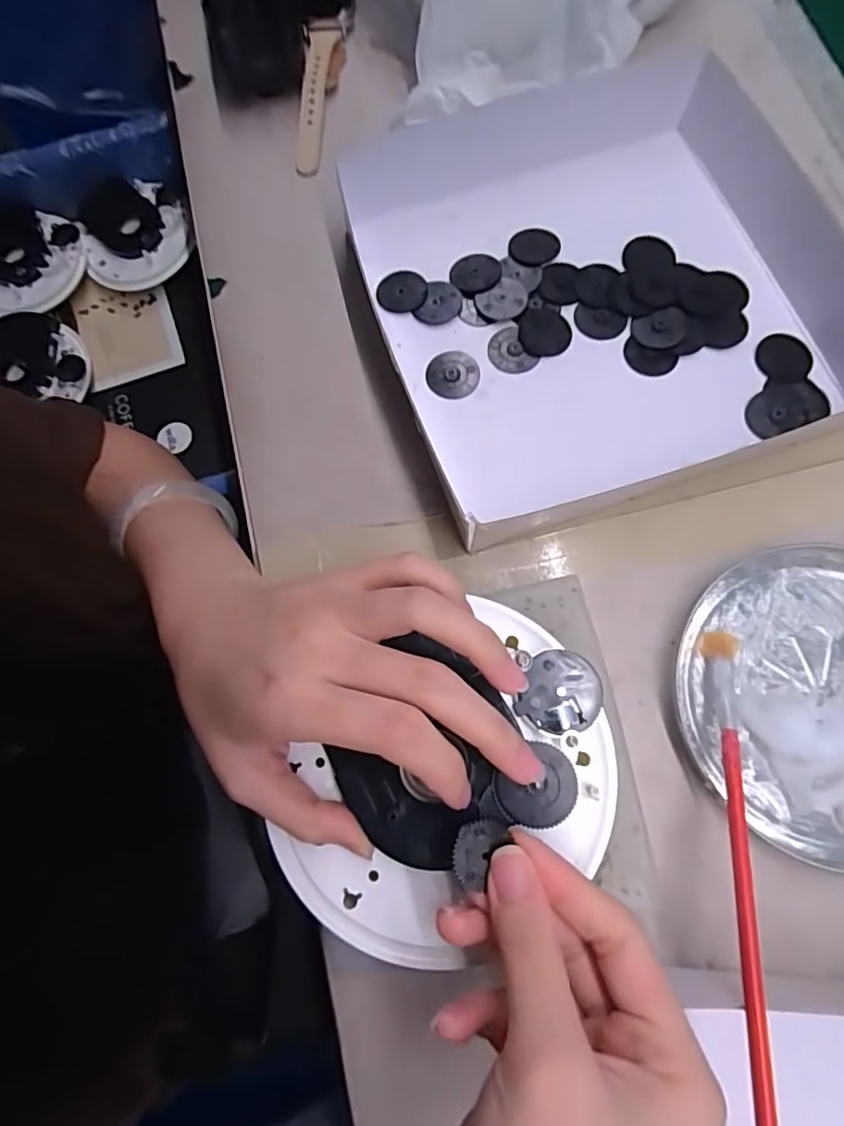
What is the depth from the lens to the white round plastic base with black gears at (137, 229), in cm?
58.7
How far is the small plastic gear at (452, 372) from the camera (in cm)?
28.7
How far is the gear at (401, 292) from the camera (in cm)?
30.2
